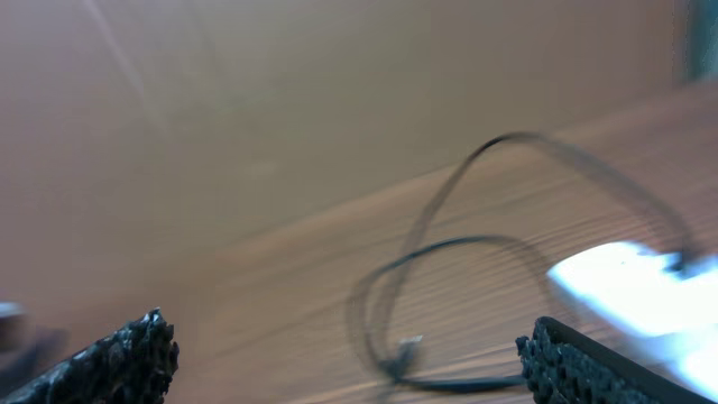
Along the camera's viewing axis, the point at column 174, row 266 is 68.0 centimeters out.
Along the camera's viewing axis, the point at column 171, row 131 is 60.7 centimeters out.
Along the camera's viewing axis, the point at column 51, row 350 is 57.0 centimeters out.
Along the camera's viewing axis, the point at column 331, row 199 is 65.2 centimeters out.
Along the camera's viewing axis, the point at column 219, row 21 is 53.8 centimeters out.
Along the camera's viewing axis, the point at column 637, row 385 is 6.1 centimeters out.
